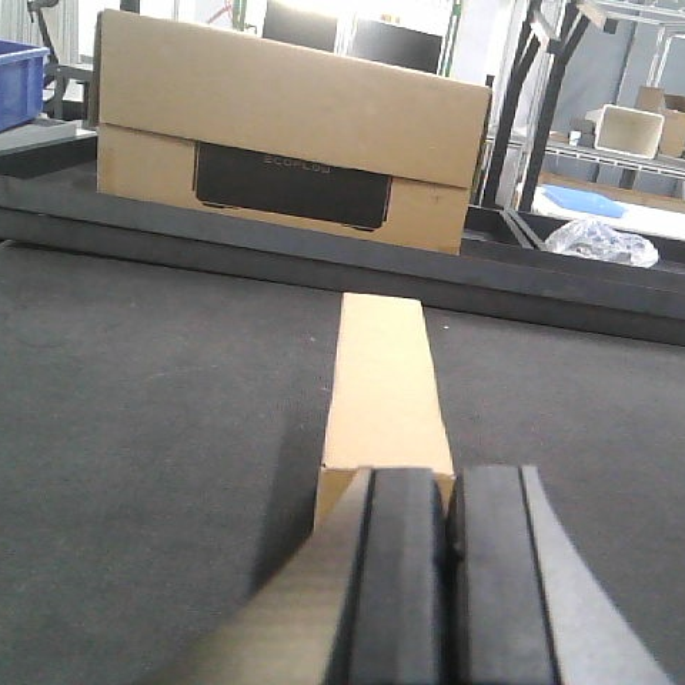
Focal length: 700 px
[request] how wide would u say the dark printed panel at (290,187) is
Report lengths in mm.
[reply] about 73 mm
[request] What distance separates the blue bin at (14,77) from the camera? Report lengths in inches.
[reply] about 61.9 in
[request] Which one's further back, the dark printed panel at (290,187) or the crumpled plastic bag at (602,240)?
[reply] the crumpled plastic bag
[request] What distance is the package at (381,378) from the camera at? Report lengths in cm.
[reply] about 36.2 cm
